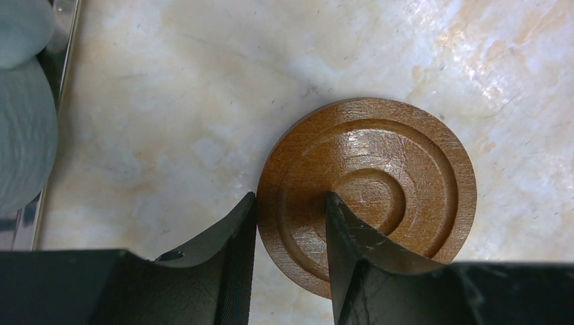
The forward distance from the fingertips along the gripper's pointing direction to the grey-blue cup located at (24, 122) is 0.3 inches.
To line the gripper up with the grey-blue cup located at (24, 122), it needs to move 4.3 inches left.
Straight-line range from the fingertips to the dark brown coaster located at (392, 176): 2.0 inches.
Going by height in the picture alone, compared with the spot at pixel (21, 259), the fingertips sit higher.
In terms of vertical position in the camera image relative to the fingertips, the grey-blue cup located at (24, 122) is further up.
